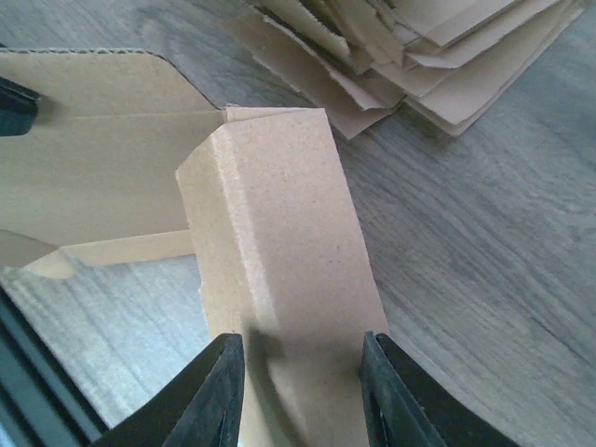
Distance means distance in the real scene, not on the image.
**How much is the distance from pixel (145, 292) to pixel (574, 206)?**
approximately 14.6in

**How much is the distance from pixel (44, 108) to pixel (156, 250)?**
approximately 8.5in

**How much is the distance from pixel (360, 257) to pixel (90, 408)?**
approximately 12.2in

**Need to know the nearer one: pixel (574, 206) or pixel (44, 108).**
pixel (44, 108)

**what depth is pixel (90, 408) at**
approximately 11.8in

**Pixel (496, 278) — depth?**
approximately 11.5in

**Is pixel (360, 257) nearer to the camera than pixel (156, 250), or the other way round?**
pixel (360, 257)

